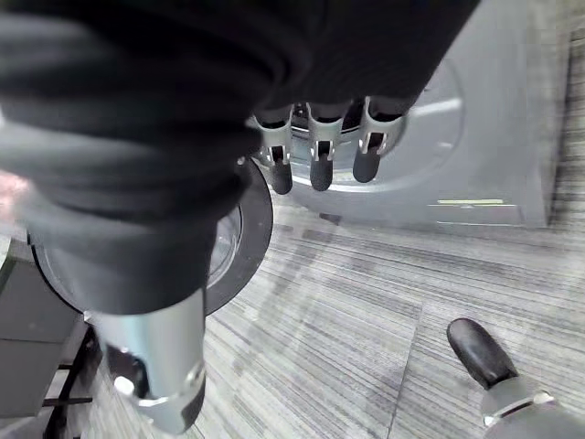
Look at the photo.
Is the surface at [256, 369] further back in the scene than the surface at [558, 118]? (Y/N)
Y.

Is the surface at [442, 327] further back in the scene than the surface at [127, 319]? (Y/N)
Y.

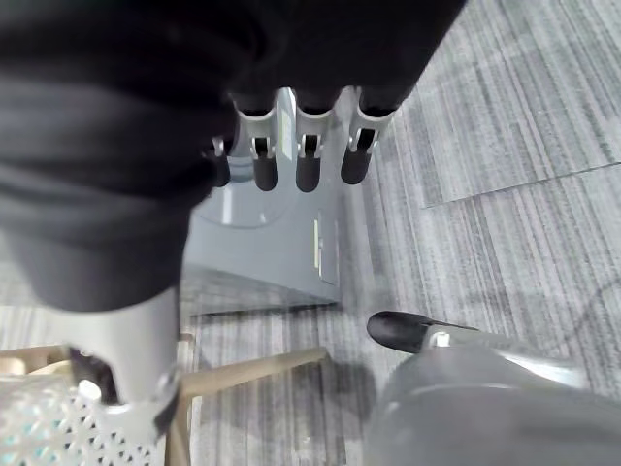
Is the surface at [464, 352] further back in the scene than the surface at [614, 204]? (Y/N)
N.

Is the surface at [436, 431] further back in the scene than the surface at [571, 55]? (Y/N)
N.

